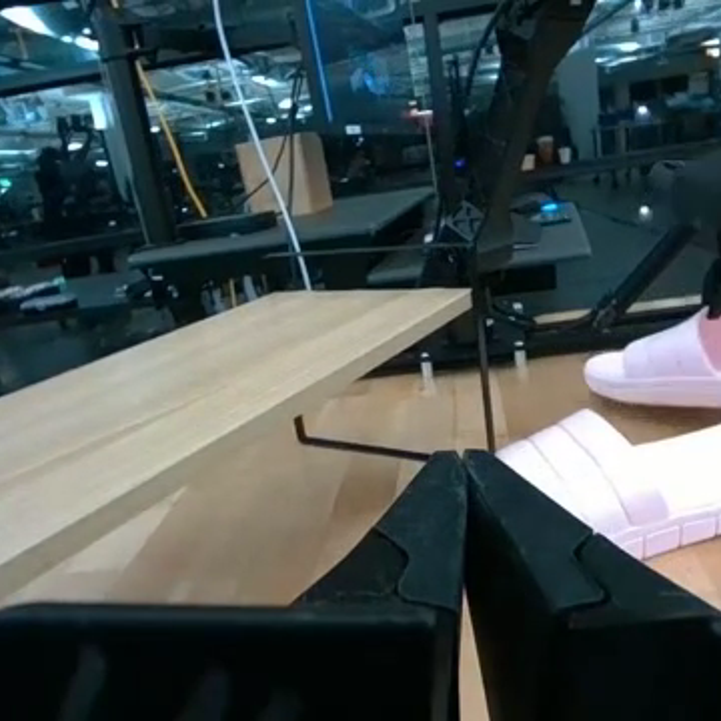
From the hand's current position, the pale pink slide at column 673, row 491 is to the right.
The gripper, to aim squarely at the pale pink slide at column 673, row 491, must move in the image down.
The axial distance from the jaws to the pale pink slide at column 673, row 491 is 24.2 centimetres.
